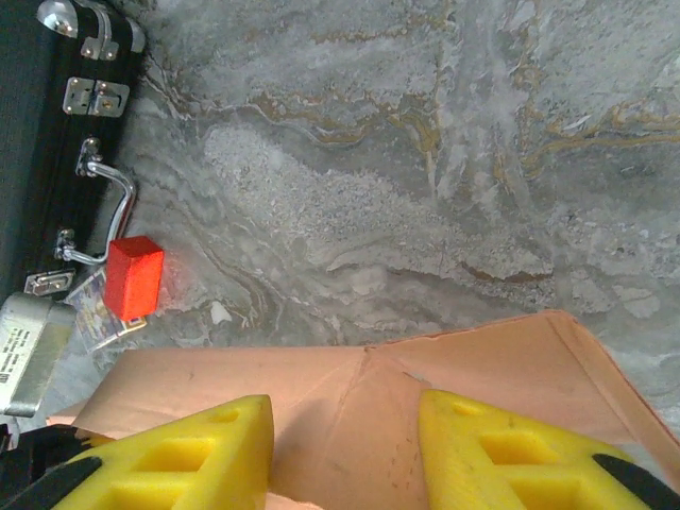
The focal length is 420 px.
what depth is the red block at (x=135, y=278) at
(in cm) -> Somewhere near 32.0 cm.
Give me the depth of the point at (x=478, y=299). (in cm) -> It's 20.2 cm away.
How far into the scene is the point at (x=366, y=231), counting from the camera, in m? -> About 0.229 m.
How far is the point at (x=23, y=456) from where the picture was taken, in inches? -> About 6.3 in from the camera.
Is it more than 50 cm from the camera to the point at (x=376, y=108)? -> No.
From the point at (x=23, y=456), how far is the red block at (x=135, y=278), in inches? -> Looks like 6.9 in.
